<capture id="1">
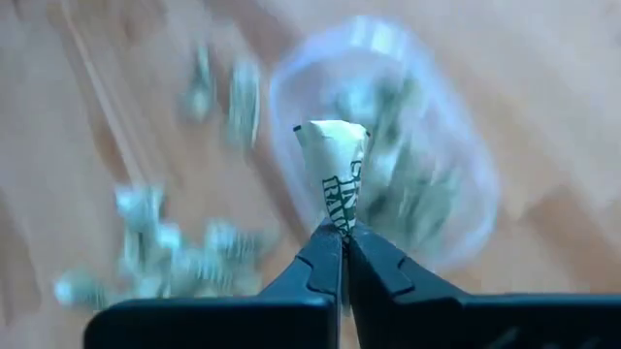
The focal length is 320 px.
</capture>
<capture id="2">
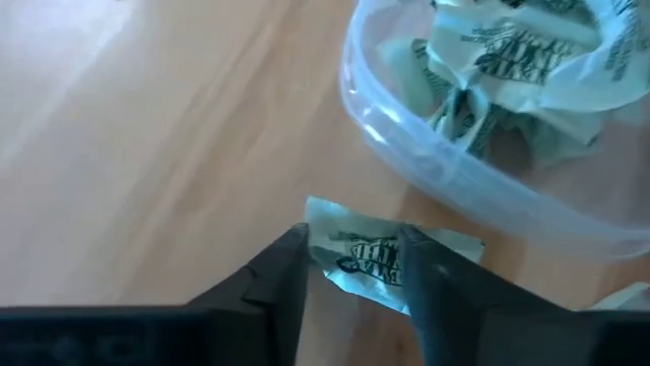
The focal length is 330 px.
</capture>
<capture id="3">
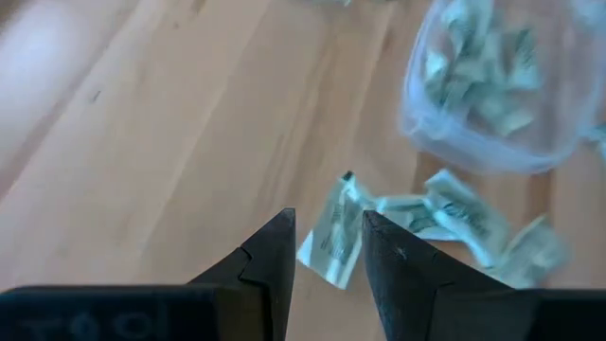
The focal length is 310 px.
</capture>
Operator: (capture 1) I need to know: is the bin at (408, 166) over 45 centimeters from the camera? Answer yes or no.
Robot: No
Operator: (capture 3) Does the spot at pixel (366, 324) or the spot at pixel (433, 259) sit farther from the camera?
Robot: The spot at pixel (366, 324)
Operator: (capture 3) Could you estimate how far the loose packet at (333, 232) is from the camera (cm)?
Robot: 17.2 centimeters
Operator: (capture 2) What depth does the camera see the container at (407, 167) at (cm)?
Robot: 10.1 centimeters
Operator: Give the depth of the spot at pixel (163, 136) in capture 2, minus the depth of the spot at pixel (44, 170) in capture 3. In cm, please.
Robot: -7.1 centimeters
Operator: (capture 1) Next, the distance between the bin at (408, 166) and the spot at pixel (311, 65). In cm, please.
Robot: 10.5 centimeters
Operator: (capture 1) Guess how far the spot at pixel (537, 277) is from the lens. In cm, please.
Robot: 18.5 centimeters
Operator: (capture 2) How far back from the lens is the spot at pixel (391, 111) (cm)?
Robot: 10.0 centimeters
